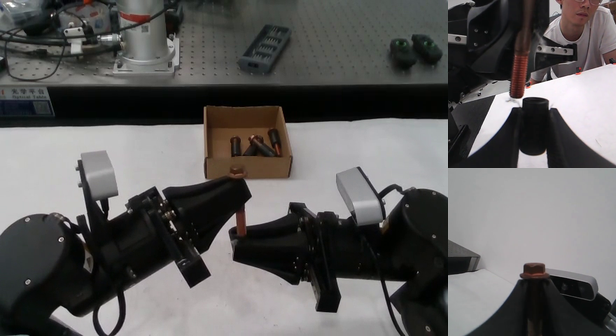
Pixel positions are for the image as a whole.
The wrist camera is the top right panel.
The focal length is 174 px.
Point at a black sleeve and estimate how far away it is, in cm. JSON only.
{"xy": [533, 127], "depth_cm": 10.3}
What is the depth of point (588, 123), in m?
0.351
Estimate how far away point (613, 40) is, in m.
0.699
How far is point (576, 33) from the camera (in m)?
0.675
